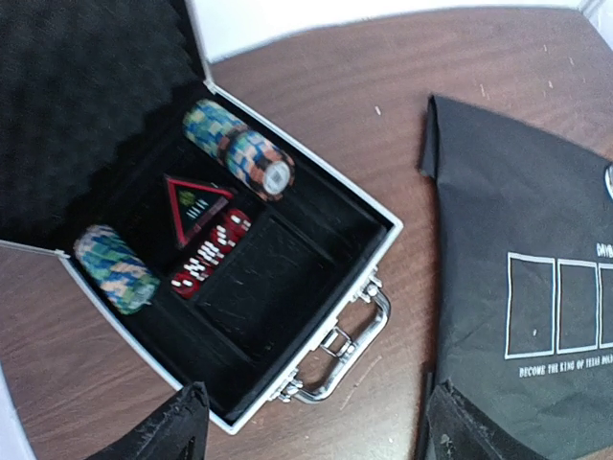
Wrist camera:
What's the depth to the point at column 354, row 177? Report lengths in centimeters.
~28.0 cm
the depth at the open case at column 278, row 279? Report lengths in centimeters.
~25.3 cm
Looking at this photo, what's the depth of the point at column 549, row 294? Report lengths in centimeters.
~26.1 cm
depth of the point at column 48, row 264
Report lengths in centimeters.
~24.8 cm
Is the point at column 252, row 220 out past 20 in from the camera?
no
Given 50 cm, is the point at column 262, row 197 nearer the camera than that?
yes
